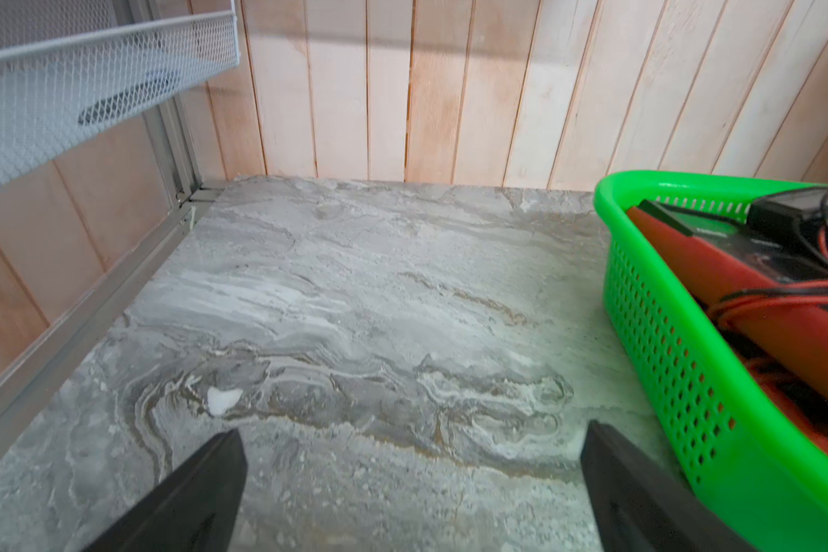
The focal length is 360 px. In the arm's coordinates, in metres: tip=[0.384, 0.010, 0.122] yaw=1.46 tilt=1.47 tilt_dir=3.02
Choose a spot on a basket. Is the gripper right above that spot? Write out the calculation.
Basket: at (660, 342)
Spot straight below the gripper: below the picture
Error right in the picture ≈ 0.147 m
Error up in the picture ≈ 0.092 m
Picture right, in the arm's axes = (cos(yaw), sin(yaw)) = (cos(1.46), sin(1.46)) = (0.111, 0.994)
Picture up, in the arm's axes = (-sin(yaw), cos(yaw)) = (-0.994, 0.111)
Move = error right × picture right + error up × picture up = 0.147 × (0.111, 0.994) + 0.092 × (-0.994, 0.111) = (-0.075, 0.156) m
New position = tip + move = (0.384, 0.010) + (-0.075, 0.156) = (0.309, 0.166) m
Distance to move = √((-0.075)² + 0.156²) = 0.173 m
Lined up (within 0.02 m)? 0.173 ≥ 0.02, so no
